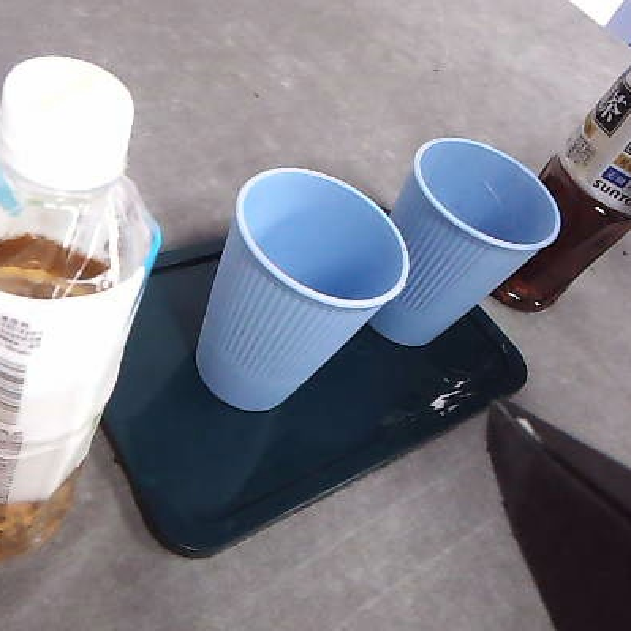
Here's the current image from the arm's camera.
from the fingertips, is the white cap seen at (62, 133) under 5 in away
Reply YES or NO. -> YES.
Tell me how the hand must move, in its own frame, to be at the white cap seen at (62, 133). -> Measured from the fingertips in the end effector's frame, the white cap seen at (62, 133) lies 4 cm left, 4 cm up and 5 cm forward.
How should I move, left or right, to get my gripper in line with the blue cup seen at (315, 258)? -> Measured against the claw, the blue cup seen at (315, 258) lies right.
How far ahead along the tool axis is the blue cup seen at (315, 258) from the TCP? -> In the gripper's forward direction, the gap from the tips to the blue cup seen at (315, 258) measures 24 cm.
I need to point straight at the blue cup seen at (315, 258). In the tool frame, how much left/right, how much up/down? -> The in-plane displacement from the gripper axis to the blue cup seen at (315, 258) amounts to 4 cm right and 6 cm down.
